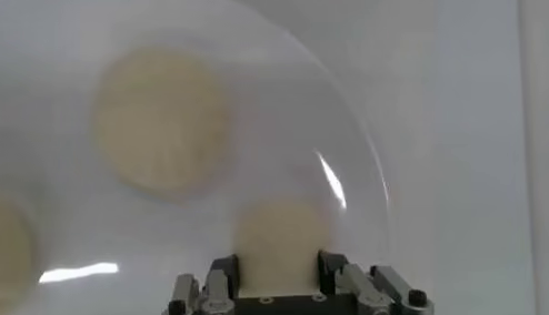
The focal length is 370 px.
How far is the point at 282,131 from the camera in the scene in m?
0.250

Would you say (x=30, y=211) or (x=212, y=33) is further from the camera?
(x=212, y=33)

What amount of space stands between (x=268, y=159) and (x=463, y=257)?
19.2 cm

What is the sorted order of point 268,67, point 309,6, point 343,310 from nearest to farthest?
point 343,310
point 268,67
point 309,6

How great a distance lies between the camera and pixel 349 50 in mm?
285

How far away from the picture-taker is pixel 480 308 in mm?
307

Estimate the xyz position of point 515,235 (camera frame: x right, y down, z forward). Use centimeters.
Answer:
(21.3, 6.9, 32.6)

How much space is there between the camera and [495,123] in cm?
32.9

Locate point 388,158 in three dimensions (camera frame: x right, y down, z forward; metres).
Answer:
(0.087, 0.001, 0.285)

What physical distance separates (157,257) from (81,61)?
12.3 centimetres

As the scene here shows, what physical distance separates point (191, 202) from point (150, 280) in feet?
0.174

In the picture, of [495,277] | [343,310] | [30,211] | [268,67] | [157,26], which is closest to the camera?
[343,310]

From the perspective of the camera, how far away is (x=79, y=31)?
208 millimetres

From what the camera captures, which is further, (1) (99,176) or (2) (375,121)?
(2) (375,121)

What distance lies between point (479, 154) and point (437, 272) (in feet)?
0.355

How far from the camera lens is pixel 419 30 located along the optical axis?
311mm

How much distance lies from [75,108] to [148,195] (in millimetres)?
65

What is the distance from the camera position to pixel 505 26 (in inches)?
13.50

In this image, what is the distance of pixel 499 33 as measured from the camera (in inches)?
13.37

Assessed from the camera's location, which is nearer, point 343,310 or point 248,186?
point 343,310

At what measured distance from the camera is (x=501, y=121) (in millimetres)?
332

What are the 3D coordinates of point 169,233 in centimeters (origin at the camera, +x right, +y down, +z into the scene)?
(-6.5, 4.7, 22.2)

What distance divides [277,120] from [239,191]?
54 millimetres
